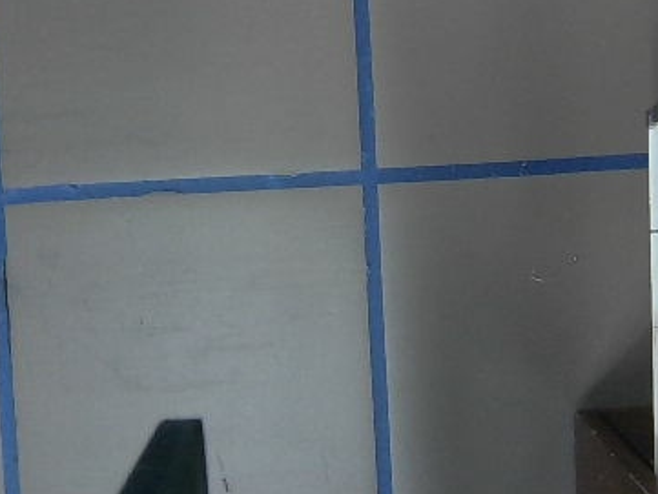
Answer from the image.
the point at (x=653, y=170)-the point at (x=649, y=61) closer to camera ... point at (x=653, y=170)
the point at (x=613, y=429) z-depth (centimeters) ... 50.0
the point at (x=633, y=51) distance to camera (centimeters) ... 52.5
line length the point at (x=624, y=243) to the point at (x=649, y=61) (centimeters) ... 11.9
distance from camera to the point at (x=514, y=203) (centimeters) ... 53.4
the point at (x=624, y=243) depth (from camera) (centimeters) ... 53.0
